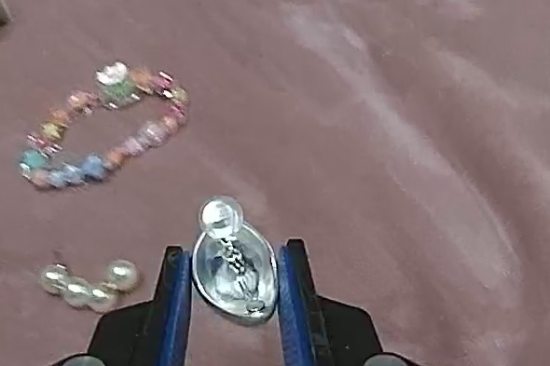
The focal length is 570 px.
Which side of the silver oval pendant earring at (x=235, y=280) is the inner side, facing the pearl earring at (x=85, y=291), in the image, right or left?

left

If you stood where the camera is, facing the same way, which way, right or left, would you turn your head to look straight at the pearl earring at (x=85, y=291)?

left

